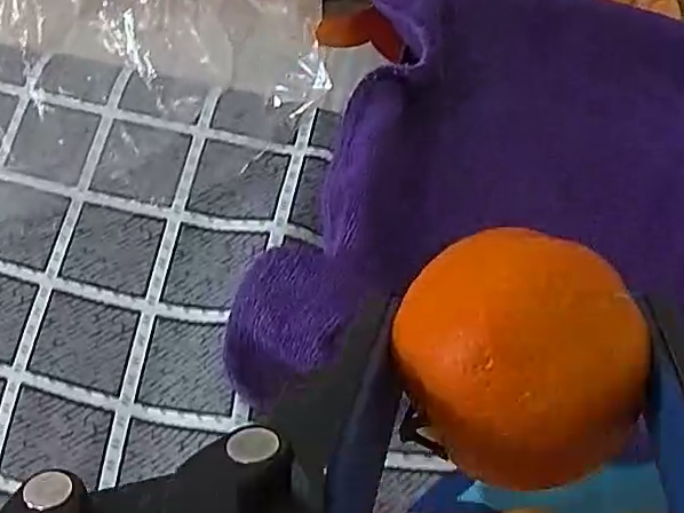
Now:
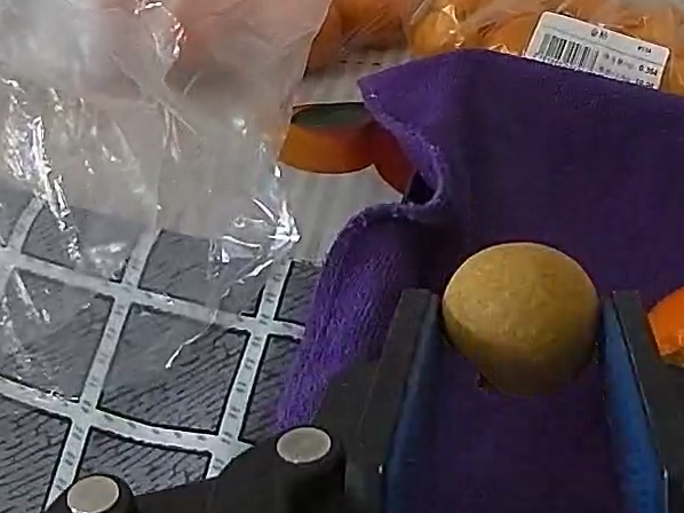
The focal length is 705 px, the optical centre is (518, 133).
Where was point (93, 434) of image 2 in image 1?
[182, 228]
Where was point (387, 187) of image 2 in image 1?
[382, 58]
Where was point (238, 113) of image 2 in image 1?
[283, 4]
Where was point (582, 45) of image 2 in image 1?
out of view
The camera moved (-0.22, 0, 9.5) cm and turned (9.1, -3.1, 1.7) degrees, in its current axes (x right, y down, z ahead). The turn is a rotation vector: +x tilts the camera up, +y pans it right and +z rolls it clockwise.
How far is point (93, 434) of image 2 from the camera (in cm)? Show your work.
Match in image 1: (182, 228)
Lens distortion: too large to triangulate
Estimated depth: about 14.5 cm
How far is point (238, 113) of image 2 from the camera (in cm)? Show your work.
Match in image 1: (283, 4)
Lens distortion: too large to triangulate
Estimated depth: about 19.3 cm
